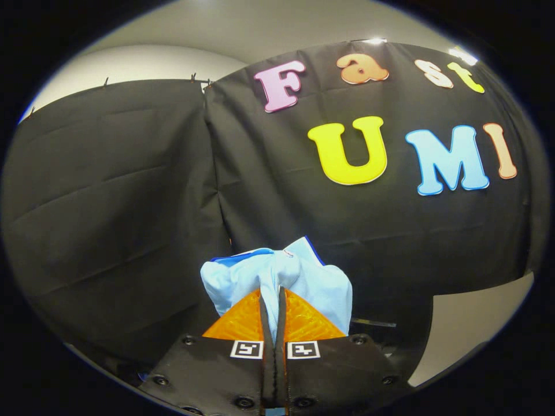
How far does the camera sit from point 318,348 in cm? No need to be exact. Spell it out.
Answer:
six centimetres
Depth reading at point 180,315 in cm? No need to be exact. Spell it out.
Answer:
sixty-six centimetres
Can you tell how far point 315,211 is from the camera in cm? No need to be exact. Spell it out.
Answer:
eighty-one centimetres
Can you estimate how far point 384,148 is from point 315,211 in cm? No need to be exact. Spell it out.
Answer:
forty-three centimetres
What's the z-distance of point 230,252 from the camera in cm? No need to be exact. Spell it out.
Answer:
eighty-six centimetres
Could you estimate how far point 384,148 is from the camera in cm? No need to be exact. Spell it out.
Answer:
sixty-five centimetres
